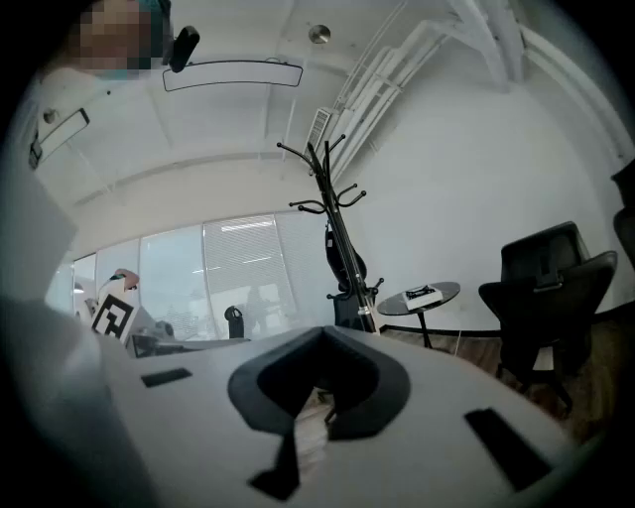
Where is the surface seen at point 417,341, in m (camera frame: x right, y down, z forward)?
(1.258, 1.182, 1.604)

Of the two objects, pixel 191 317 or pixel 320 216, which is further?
pixel 320 216

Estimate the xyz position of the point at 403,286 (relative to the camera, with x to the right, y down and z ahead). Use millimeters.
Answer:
(1127, 471, 1896)

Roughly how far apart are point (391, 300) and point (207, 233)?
2496 millimetres

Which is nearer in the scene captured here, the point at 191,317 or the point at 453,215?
the point at 453,215

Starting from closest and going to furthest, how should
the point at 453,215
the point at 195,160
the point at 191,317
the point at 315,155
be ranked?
1. the point at 315,155
2. the point at 453,215
3. the point at 191,317
4. the point at 195,160

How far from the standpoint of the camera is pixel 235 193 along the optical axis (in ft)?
6.792

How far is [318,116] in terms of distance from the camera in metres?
1.440

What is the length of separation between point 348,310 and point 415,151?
1.916m

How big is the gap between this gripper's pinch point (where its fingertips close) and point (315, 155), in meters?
0.707

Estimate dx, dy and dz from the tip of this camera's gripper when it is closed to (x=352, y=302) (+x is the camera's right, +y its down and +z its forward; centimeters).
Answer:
(30.7, 43.2, 128.9)

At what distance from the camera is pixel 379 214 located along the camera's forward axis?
2084 mm

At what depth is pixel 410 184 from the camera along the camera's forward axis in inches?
61.03

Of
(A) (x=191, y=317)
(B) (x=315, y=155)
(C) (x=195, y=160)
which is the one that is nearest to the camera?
(B) (x=315, y=155)

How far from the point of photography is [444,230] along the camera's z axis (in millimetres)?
1297

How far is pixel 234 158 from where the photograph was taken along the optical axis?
214.7 centimetres

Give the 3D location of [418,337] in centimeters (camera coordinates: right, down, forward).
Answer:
(132.8, 118.1, 168.8)

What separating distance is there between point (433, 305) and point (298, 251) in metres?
1.766

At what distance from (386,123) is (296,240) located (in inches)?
83.30

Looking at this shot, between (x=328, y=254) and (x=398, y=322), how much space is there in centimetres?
223.6

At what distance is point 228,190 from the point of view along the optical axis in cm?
204.6

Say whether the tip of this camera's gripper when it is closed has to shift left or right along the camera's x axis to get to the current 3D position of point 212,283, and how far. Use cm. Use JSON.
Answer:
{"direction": "left", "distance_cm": 140.3}

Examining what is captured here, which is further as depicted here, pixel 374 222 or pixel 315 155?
pixel 374 222

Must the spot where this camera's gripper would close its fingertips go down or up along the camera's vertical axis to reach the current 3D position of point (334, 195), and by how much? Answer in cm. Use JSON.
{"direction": "up", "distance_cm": 27.0}

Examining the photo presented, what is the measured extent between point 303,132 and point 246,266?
2230 millimetres

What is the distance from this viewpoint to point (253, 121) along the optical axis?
166.3 centimetres

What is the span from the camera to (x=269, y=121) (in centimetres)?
173.5
